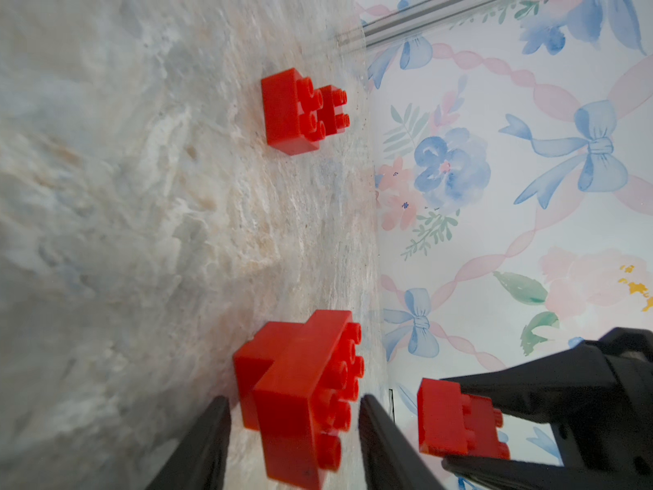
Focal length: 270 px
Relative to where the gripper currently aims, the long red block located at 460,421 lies 0.086m right and 0.052m down.
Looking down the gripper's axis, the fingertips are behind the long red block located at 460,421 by 0.027m.
